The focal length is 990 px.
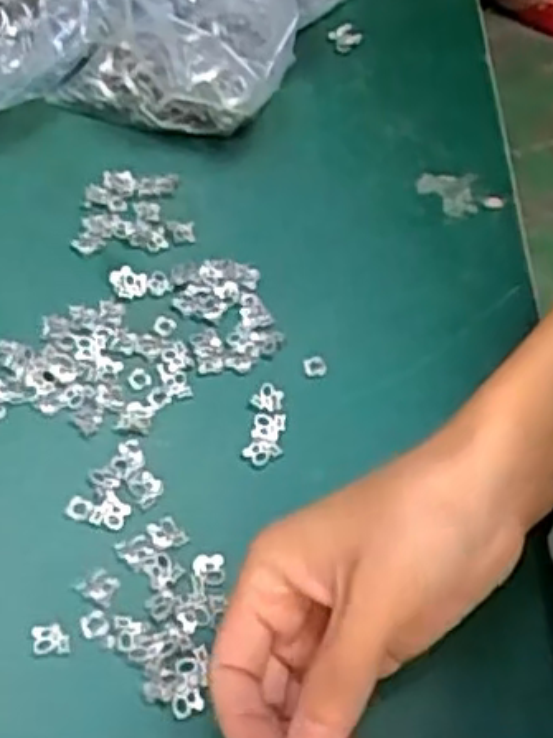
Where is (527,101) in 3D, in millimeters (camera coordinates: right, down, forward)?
(427, -455, 1656)

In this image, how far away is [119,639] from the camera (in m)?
0.386

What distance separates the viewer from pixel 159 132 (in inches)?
21.16

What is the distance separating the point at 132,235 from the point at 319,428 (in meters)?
0.141

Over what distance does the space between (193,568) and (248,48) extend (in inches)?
11.20

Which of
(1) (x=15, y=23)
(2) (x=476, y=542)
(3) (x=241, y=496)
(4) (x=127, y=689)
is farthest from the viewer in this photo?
(1) (x=15, y=23)

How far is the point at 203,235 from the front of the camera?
19.71 inches

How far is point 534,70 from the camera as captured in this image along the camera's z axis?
5.623ft

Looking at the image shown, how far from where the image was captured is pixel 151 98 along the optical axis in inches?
20.81

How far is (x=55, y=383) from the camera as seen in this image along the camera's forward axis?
1.463 feet

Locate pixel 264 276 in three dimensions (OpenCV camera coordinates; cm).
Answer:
(-0.6, -4.6, 48.8)

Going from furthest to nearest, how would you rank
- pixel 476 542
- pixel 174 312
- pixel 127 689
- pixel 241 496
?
pixel 174 312 > pixel 241 496 > pixel 127 689 > pixel 476 542

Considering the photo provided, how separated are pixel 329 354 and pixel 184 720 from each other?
17.3 cm

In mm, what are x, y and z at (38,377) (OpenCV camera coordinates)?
(-106, 3, 447)

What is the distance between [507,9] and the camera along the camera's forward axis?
1782mm

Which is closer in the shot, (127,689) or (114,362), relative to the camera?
(127,689)

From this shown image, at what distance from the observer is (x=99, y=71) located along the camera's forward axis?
1.769ft

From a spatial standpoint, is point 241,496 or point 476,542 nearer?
point 476,542

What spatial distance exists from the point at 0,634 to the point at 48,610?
19mm

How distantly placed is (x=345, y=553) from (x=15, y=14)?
1.240 ft

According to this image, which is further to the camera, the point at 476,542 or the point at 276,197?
the point at 276,197

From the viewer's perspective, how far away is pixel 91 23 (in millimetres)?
515

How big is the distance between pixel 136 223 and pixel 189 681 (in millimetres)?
229
